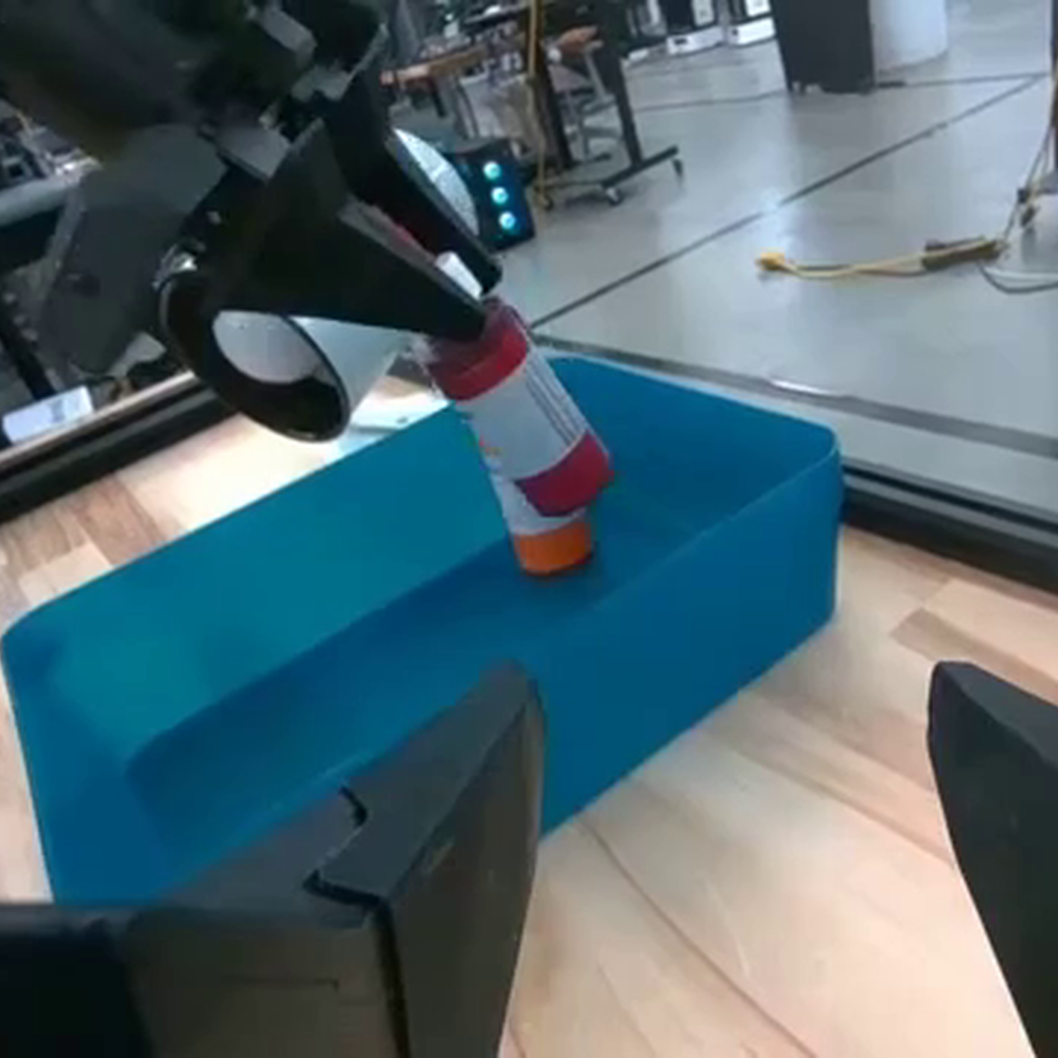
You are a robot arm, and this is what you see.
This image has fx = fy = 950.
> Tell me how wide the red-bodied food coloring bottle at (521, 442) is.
I'd put it at 32 millimetres.
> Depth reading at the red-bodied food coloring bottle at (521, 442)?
The camera is 326 millimetres from the red-bodied food coloring bottle at (521, 442).
